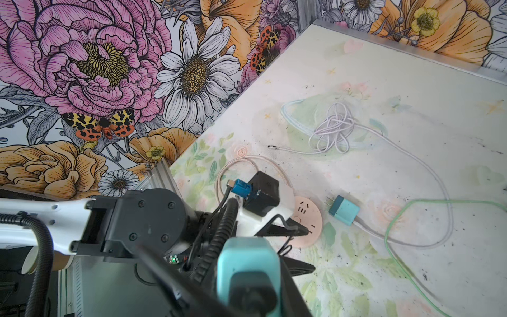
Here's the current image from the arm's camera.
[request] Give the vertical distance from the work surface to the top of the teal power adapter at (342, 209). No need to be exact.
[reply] 3 cm
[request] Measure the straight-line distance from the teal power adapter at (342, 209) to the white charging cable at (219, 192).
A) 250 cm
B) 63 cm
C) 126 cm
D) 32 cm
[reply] D
